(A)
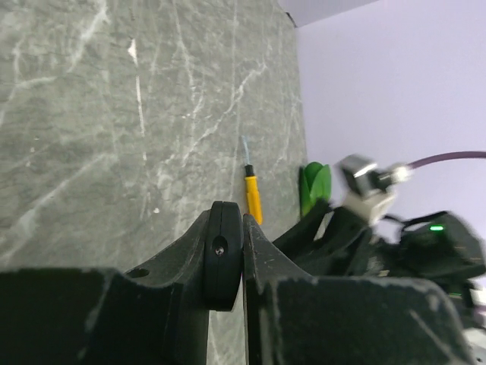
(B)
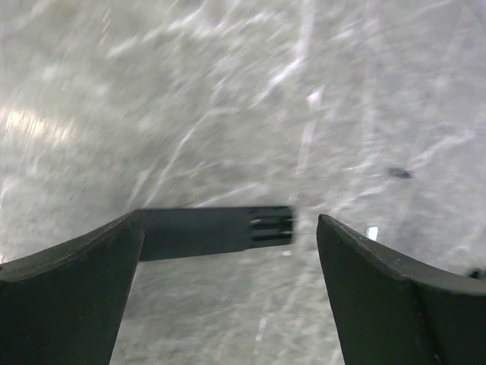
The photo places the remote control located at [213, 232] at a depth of 242 mm.
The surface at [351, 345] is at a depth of 102 mm.
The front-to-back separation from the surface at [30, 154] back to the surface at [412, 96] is 215 mm.
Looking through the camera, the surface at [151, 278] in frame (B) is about 228 mm away.
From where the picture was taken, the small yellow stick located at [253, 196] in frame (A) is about 475 mm away.
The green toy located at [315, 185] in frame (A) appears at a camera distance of 698 mm.
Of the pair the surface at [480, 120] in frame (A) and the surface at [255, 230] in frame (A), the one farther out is the surface at [480, 120] in frame (A).
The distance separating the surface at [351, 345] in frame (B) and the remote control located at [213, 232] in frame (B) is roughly 154 mm.
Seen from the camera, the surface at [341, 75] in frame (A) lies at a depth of 805 mm.
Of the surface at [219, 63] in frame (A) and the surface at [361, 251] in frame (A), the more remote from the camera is the surface at [219, 63] in frame (A).
